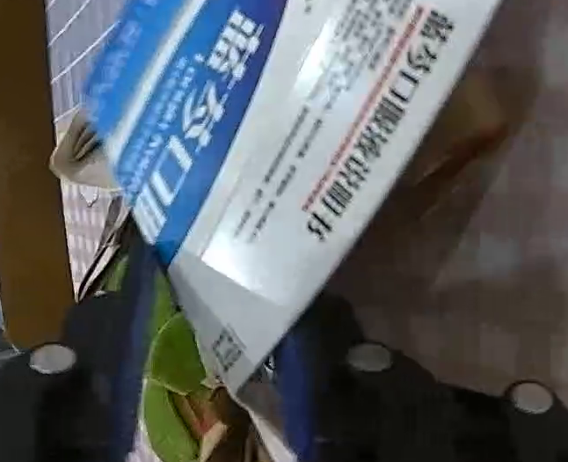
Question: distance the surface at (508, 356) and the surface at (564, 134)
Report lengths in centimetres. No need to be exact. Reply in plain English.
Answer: Somewhere around 6 cm.

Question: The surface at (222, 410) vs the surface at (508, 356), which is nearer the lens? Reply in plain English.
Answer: That would be the surface at (508, 356).

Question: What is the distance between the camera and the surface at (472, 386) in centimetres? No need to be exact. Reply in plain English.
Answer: It's 15 cm away.

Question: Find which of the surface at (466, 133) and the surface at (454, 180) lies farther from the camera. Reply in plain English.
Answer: The surface at (454, 180) is the farther one.

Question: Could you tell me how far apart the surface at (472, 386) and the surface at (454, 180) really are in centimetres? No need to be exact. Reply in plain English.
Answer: I'd say 6 cm.

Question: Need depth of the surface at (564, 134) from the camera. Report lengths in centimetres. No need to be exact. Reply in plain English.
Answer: Around 12 cm.

